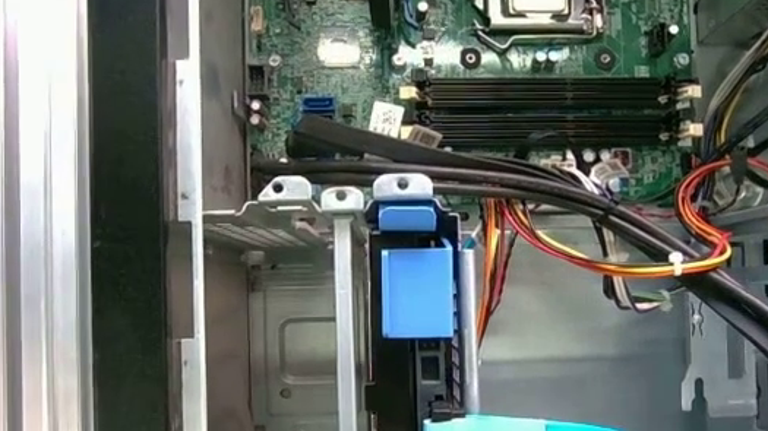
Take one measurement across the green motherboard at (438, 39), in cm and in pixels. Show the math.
Real size ≈ 24.6 cm
Opposite edges: (247, 39), (691, 39)
Size in pixels = 691 − 247 = 444 px
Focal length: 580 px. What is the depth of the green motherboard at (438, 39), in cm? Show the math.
Distance from the camera = focal length × real size ÷ size in pixels = 580 × 24.6 ÷ 444 = 32.1 cm
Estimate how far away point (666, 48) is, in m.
0.319
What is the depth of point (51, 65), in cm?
32.0
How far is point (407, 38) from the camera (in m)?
0.314
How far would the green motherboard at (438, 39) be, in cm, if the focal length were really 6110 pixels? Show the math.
Distance from the camera = focal length × real size ÷ size in pixels = 6110 × 24.6 ÷ 444 = 338.5 cm
